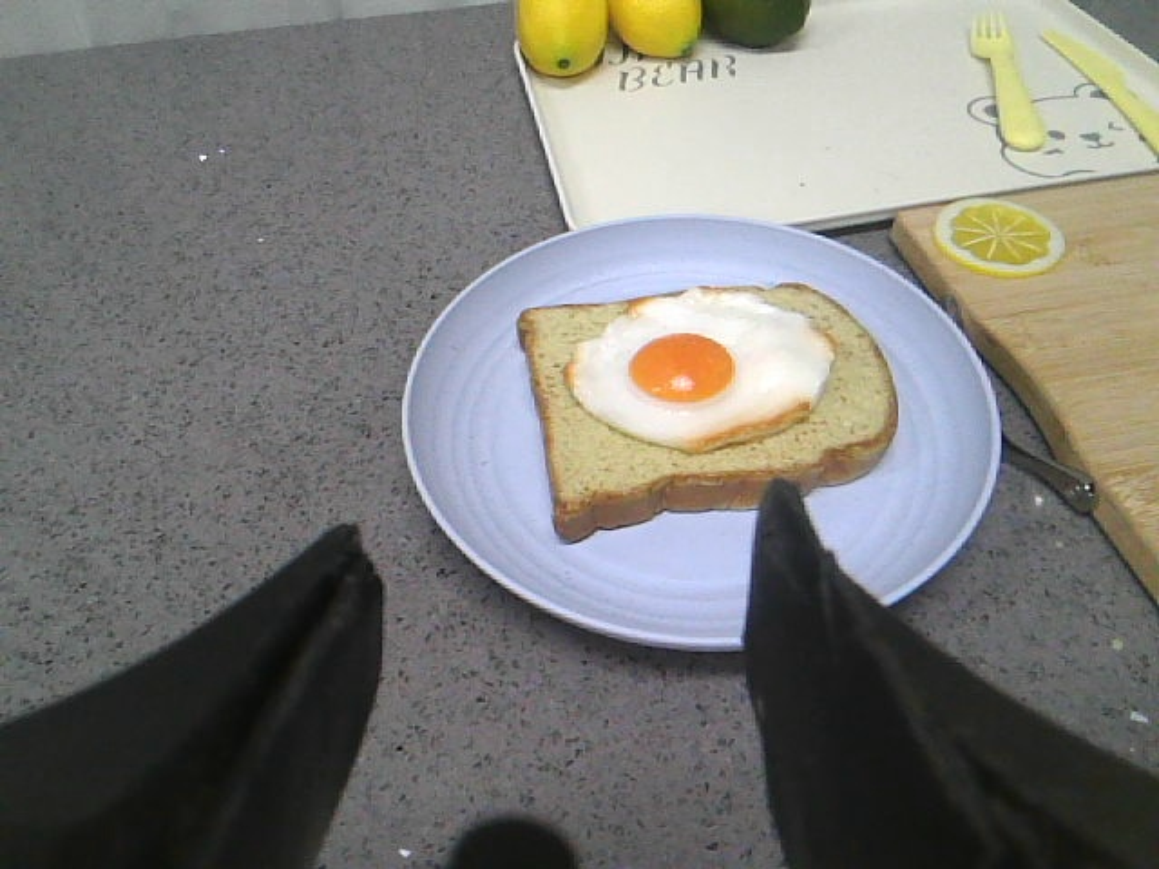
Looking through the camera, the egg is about 34 cm away.
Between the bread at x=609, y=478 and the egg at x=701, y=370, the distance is 6 cm.
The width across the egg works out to 10 cm.
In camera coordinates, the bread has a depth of 32 cm.
